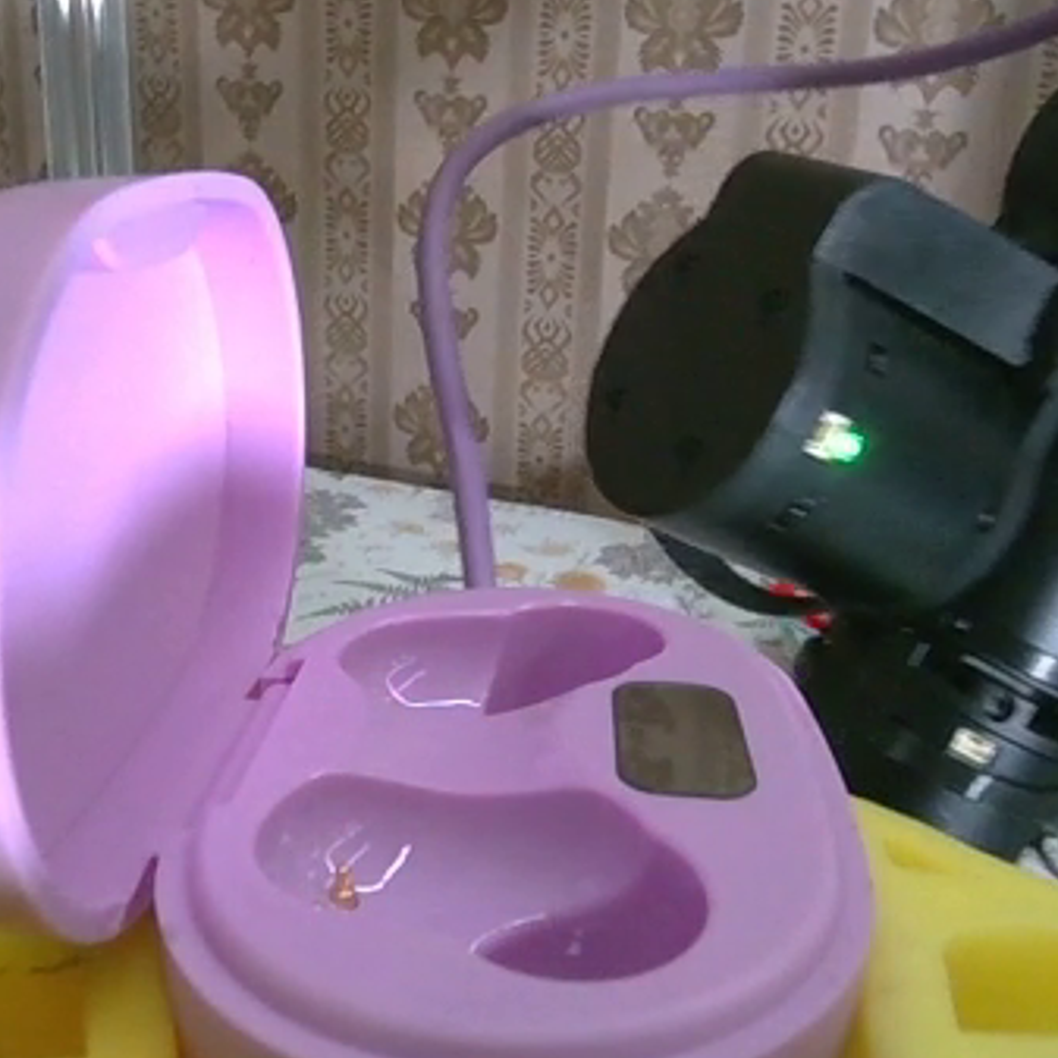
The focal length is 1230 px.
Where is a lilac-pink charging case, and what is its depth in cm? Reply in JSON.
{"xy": [503, 880], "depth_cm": 6.9}
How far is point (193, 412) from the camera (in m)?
0.09
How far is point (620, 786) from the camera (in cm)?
7.1
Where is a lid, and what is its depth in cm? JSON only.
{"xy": [64, 497], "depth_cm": 7.4}
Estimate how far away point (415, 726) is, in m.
0.08
